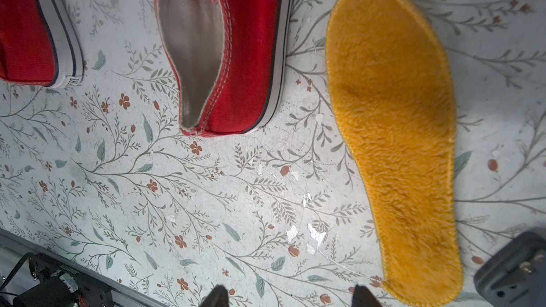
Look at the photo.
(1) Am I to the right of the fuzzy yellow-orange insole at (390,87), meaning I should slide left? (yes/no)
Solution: no
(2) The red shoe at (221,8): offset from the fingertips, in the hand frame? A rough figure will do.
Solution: left: 44 millimeters, up: 106 millimeters, forward: 101 millimeters
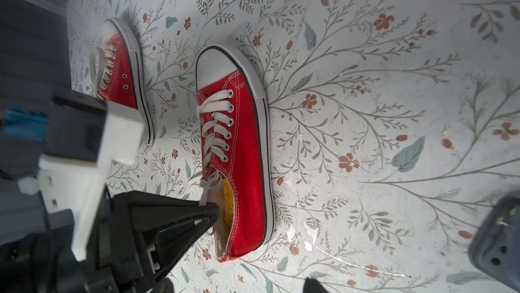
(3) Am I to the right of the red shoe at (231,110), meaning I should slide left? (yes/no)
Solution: yes
